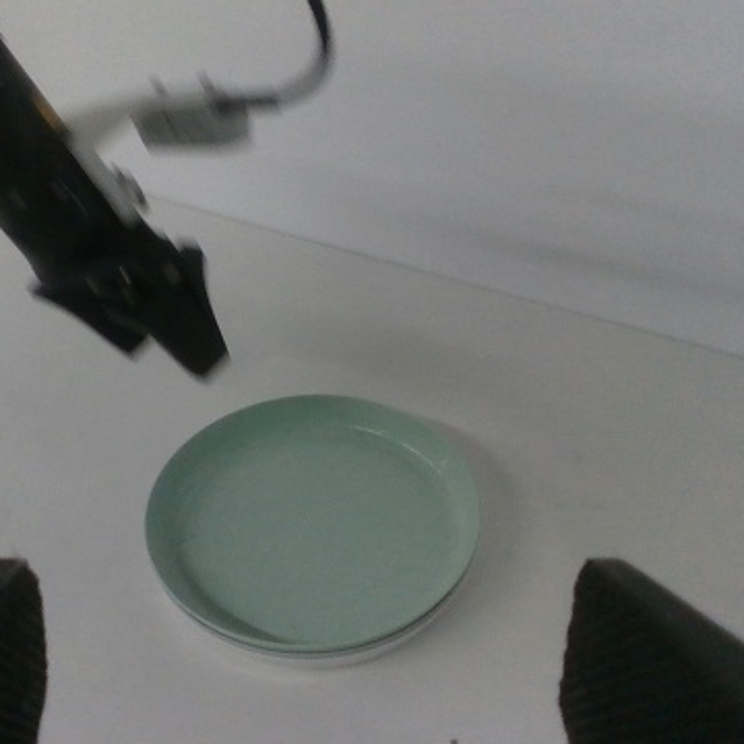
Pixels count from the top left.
> Give me the fingertip distance to the mint green bowl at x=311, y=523. Use metres.
0.428 meters
